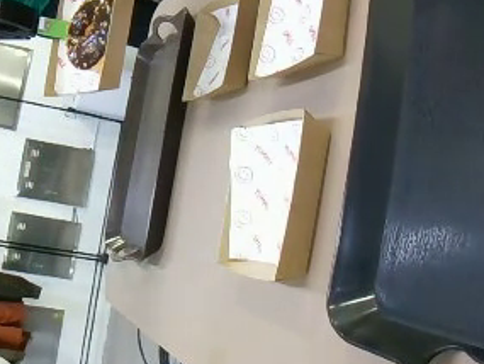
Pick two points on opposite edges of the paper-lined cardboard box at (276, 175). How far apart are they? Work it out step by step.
Real size ≈ 15.2 cm
Edges: (264, 280), (284, 111)
Apparent size = sqrt((284 - 264)^2 + (280 - 111)^2) = 170 px
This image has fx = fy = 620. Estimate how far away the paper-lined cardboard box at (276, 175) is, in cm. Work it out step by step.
Depth = focal length * real size / apparent size = 620 * 15.2 / 170 = 55.4 cm
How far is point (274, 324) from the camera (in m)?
0.545
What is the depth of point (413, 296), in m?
0.368
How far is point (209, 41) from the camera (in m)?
0.792
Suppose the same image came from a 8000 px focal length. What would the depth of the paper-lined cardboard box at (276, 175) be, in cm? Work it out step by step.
Depth = focal length * real size / apparent size = 8000 * 15.2 / 170 = 715.3 cm
